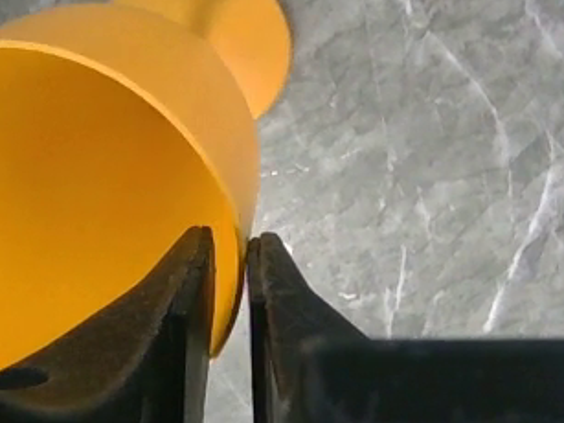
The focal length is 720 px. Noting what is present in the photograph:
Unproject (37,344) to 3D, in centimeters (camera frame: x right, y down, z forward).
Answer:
(-5.7, 3.1, 17.0)

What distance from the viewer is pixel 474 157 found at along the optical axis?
0.986 ft

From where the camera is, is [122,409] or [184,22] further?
[184,22]

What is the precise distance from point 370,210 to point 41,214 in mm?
163

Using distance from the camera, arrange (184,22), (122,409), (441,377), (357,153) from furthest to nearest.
(357,153) > (184,22) > (122,409) > (441,377)

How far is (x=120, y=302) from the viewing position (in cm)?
10.3

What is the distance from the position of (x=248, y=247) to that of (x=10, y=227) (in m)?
0.072

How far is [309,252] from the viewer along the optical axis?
12.81 inches

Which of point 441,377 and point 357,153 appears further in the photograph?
point 357,153

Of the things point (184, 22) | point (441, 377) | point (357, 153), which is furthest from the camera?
point (357, 153)

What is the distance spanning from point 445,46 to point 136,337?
0.223 metres

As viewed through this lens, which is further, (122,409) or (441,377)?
(122,409)

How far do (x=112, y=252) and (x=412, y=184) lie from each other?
0.155 meters

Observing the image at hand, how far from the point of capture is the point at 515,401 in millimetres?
34

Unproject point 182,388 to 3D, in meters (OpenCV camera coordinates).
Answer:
(-0.013, 0.023, 0.097)

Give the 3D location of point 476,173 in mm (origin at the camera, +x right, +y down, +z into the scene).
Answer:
(81, -16, 303)

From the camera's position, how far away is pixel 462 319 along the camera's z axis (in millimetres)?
334

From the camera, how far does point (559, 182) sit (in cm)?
30.3

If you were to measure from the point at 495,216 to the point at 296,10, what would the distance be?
0.121 metres

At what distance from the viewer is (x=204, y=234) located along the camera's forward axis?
0.471 feet

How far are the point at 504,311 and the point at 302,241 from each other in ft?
0.317

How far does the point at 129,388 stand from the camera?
6.8 cm

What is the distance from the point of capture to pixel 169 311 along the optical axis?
99mm
